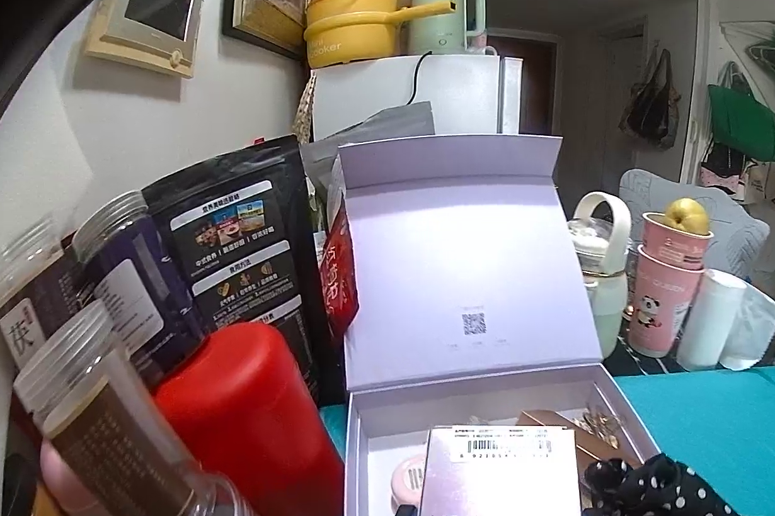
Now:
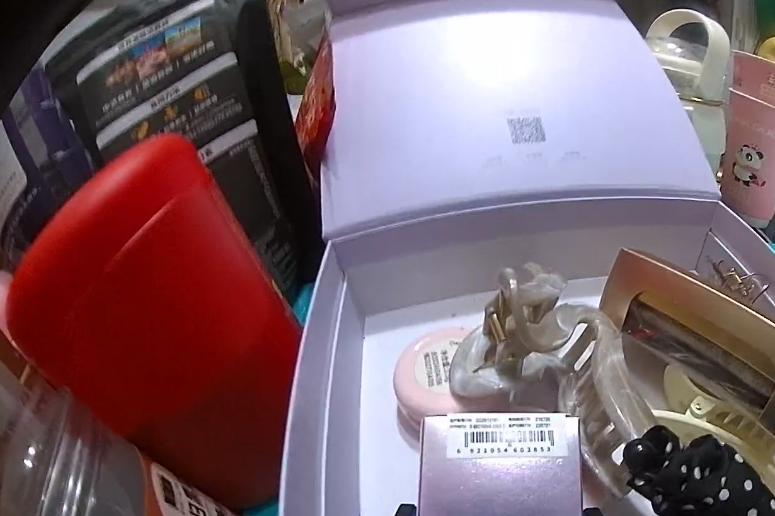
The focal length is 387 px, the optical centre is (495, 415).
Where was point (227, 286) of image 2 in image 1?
[307, 428]
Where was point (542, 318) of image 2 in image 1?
hidden
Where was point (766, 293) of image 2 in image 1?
[622, 427]
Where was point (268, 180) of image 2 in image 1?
[306, 337]
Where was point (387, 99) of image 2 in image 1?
[387, 289]
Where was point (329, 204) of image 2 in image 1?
[350, 367]
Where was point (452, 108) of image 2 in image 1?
[428, 304]
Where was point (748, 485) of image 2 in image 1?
moved
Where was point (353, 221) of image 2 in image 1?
[365, 382]
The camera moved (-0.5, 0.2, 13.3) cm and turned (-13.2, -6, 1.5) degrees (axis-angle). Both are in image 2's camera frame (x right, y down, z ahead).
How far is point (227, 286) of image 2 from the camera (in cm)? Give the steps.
In image 1: (307, 428)
Lens distortion: too large to triangulate
Depth ~ 10.5 cm
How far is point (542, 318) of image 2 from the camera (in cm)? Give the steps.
In image 1: hidden, so can't triangulate
Depth ~ 13.1 cm
